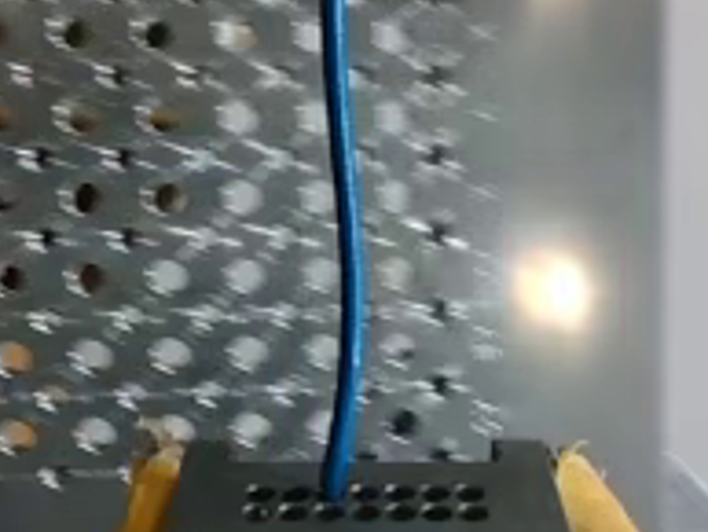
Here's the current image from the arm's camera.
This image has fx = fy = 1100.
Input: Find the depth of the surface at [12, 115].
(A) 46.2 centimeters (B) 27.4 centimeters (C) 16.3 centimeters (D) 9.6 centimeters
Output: (B) 27.4 centimeters
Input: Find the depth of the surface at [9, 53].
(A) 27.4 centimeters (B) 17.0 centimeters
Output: (A) 27.4 centimeters
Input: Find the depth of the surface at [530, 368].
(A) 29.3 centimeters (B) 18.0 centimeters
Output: (A) 29.3 centimeters
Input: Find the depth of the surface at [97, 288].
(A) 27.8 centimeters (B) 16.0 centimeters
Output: (A) 27.8 centimeters
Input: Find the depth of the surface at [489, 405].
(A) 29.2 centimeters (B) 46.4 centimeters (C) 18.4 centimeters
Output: (A) 29.2 centimeters
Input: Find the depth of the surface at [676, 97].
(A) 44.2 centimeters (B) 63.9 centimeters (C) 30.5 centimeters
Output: (C) 30.5 centimeters
